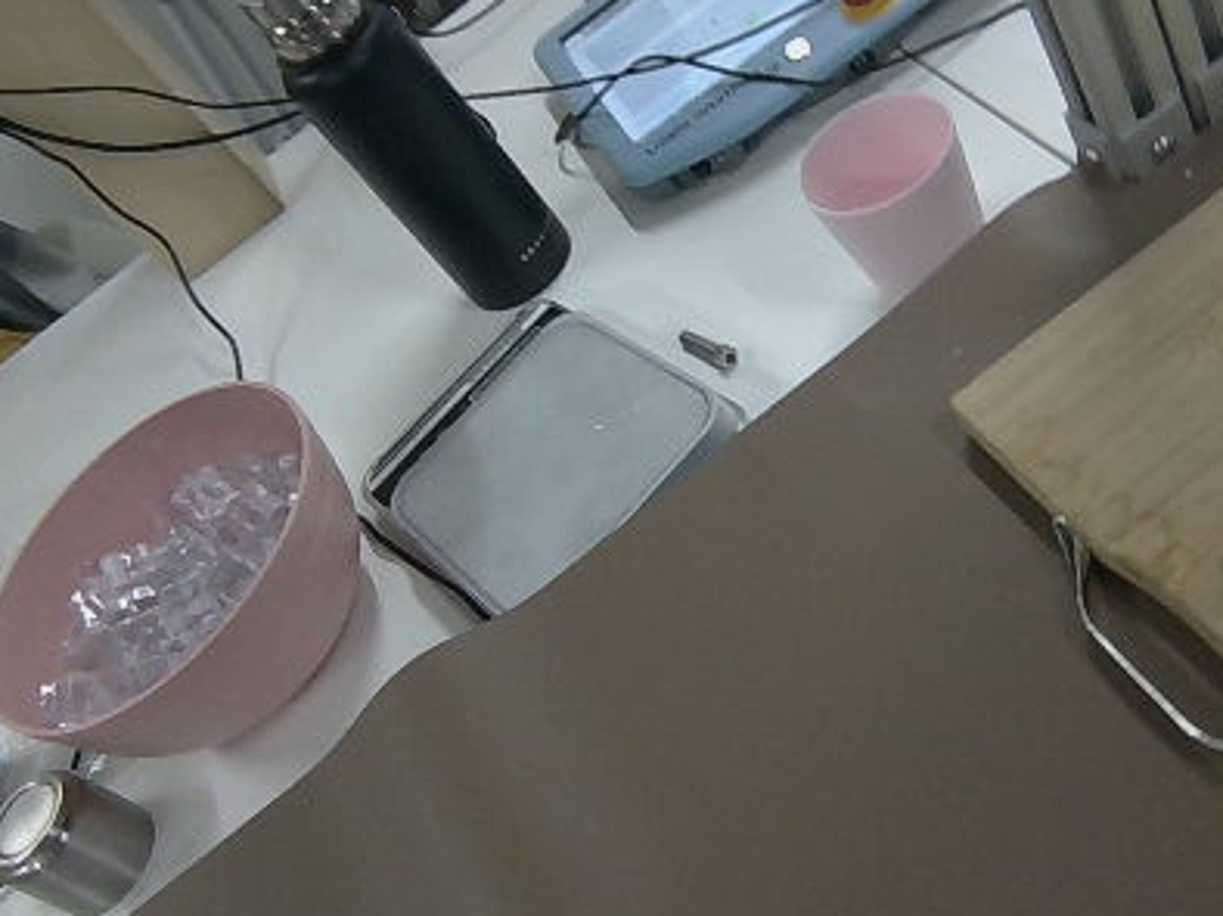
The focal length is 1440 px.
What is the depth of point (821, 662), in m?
0.461
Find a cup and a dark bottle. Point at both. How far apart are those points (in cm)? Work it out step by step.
Cup: pixel (886, 181), depth ≈ 66.7 cm
Dark bottle: pixel (361, 76), depth ≈ 72.3 cm
Offset in the image plane ≈ 26.4 cm
Depth offset = 72.3 − 66.7 = 5.6 cm
Straight-line distance = √(offset in the image plane² + depth offset²) = √(26.4² + 5.6²) = 27.0 cm
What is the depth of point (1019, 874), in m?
0.389
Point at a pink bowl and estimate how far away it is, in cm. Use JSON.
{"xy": [287, 619], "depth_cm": 64.4}
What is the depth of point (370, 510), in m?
0.773
